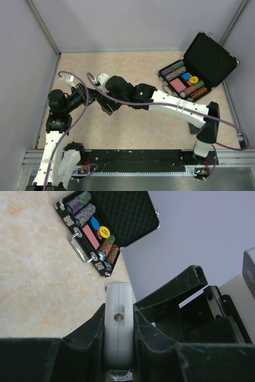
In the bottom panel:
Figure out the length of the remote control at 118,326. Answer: 51 millimeters
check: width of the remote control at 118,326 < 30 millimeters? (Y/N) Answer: Y
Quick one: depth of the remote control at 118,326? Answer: 96 millimeters
